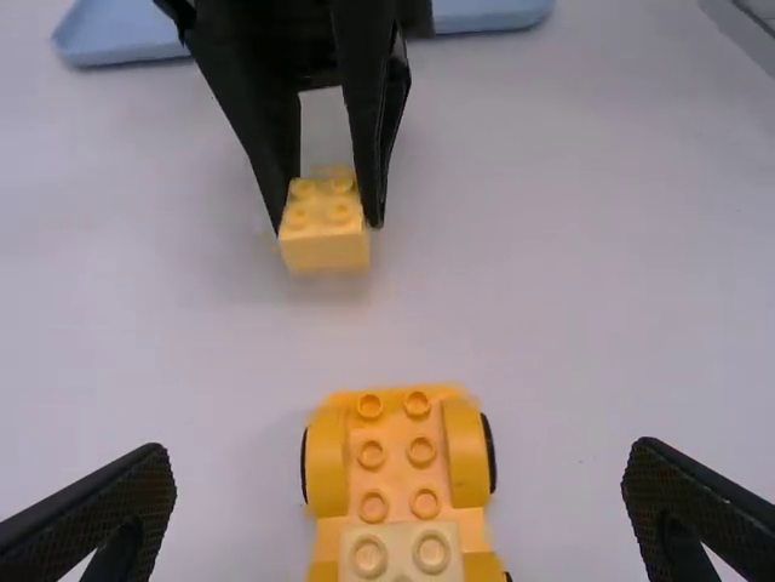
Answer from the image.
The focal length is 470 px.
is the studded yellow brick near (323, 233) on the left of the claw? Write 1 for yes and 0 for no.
1
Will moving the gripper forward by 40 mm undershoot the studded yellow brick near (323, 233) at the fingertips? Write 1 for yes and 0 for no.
1
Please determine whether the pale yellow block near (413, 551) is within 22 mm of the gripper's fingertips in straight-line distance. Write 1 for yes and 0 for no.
0
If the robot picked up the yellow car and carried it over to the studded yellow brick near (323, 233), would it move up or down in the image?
up
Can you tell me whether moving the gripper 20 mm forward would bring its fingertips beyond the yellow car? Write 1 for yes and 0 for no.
0
